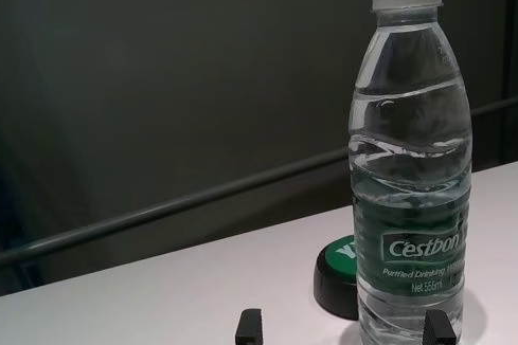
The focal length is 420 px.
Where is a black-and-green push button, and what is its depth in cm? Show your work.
Location: (336, 262)
Edges: (334, 242), (336, 315)
Size in pixels = √((336 - 334)² + (315 - 242)²) = 73 px
Actual size ≈ 6.2 cm
Distance from the camera = focal length · actual size / size in pixels = 420 · 6.2 / 73 = 35.7 cm
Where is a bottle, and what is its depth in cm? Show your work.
Location: (411, 116)
Edges: (351, 169), (469, 169)
Size in pixels = 469 - 351 = 118 px
Actual size ≈ 6.1 cm
Distance from the camera = focal length · actual size / size in pixels = 420 · 6.1 / 118 = 21.7 cm
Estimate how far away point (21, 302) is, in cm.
39.9
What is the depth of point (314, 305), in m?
0.349
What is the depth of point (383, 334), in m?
0.259
